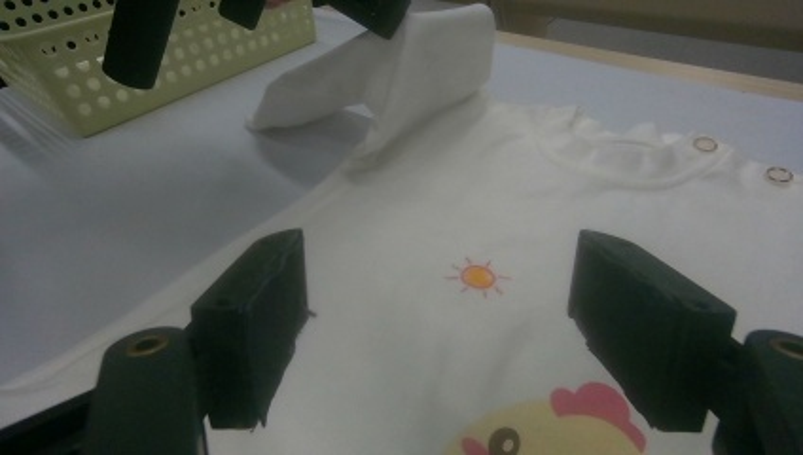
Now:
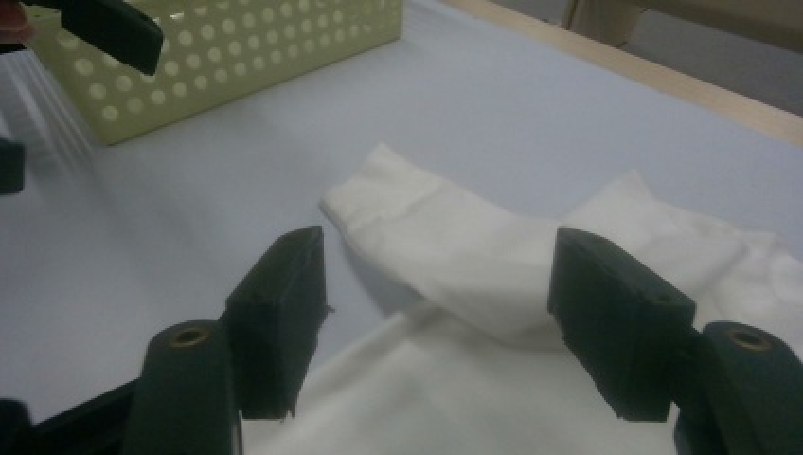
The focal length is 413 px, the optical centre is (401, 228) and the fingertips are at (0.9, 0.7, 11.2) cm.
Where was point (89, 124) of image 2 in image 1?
[68, 118]
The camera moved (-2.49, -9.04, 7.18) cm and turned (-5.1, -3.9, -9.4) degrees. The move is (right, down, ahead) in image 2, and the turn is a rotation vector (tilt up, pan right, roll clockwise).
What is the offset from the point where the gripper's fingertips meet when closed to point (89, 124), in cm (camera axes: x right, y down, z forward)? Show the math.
Same point in image 1: (68, 118)
Lens distortion: small
Corrected for the turn = (68, 118) rotated by (5.1, 3.9, 9.4) degrees = (127, 34)
Parallax in y = 34 - 124 = -90 px
Pixels from centre = 34 - 228 = -194 px
Depth = (focal length * move down - pixels from centre * move ahead) / parallax = (413 * (-9.04) - (-194) * 7.18) / (-90) = (-3733.52 - (-1392.92)) / (-90) = -2340.6 / (-90) = 26.0 cm
Right of the camera ≈ -19.8 cm
Down from the camera ≈ -6.6 cm
From the fingertips = (right, down, depth) - fingertips = (-19.8, -6.6, 26.0) - (0.9, 0.7, 11.2) = (-20.7, -7.3, 14.8) cm
Between the fingers? no
